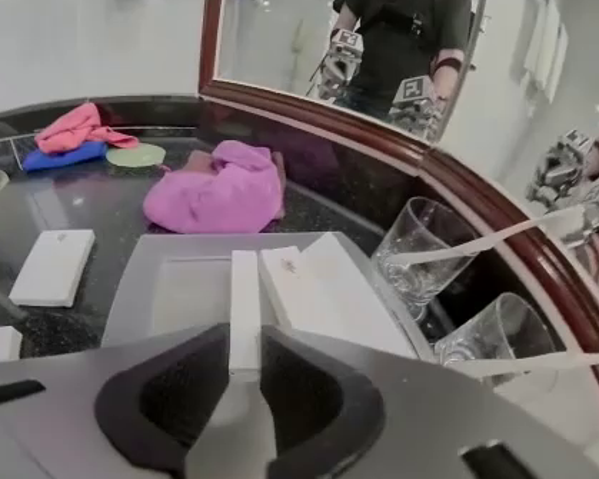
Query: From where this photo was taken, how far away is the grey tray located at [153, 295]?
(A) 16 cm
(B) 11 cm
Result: B
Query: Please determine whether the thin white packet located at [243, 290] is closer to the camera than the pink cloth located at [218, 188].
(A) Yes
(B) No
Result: A
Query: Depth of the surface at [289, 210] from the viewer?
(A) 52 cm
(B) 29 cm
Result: B
